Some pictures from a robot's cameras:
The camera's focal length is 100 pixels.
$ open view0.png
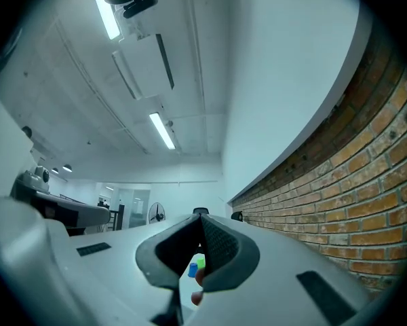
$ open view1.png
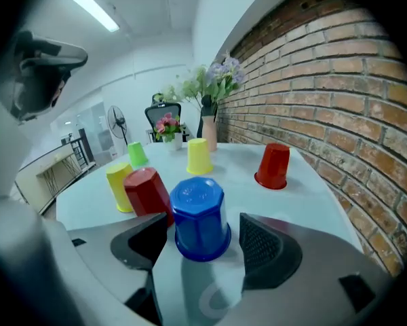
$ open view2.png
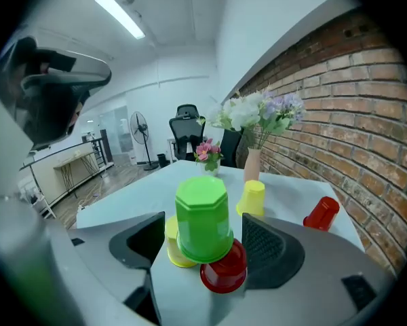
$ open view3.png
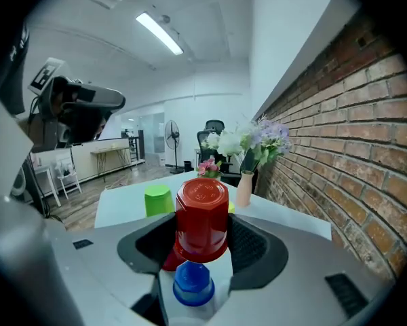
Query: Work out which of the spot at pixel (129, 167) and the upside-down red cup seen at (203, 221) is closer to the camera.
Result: the upside-down red cup seen at (203, 221)
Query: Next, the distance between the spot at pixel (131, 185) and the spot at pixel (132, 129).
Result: about 4.32m
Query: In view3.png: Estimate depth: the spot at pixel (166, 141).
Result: about 2.80m
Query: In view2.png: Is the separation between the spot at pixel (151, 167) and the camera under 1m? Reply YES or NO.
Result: NO
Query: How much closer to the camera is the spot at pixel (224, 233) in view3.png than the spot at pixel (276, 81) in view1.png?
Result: 0.28m
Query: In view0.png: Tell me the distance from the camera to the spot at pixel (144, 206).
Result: about 3.06m
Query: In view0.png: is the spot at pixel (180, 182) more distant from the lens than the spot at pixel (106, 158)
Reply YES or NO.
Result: NO
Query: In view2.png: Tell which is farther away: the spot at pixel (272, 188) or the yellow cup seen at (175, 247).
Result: the spot at pixel (272, 188)
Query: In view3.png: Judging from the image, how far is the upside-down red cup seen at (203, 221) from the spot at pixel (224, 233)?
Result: about 0.03m
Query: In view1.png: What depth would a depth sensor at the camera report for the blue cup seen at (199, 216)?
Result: about 0.06m
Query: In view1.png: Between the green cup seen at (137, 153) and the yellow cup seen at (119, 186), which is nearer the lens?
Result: the yellow cup
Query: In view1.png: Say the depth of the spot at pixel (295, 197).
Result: about 0.15m
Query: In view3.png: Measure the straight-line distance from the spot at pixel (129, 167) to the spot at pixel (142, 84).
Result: about 3.09m
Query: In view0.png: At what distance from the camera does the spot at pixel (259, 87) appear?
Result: about 0.65m
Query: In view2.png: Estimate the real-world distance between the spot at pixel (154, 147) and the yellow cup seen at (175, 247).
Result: about 2.88m
